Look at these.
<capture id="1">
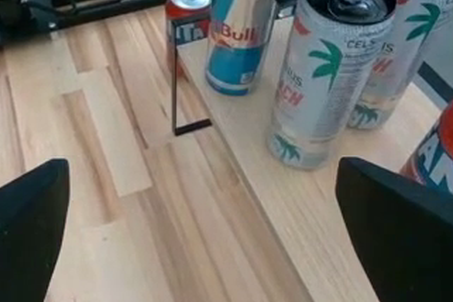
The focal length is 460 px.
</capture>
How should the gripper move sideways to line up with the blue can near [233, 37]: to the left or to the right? right
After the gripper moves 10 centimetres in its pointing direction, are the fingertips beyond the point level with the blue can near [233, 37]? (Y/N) N
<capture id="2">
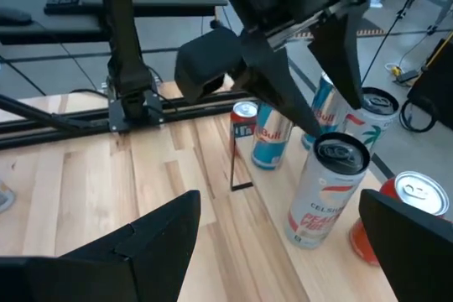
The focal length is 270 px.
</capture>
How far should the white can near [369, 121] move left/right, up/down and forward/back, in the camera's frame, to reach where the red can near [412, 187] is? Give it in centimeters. 3.1 centimetres right; 7.2 centimetres down; 3.3 centimetres back
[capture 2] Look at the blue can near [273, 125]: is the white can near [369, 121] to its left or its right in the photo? right
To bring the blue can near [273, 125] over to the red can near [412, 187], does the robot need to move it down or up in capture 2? down
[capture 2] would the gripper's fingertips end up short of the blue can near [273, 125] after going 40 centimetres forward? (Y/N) N
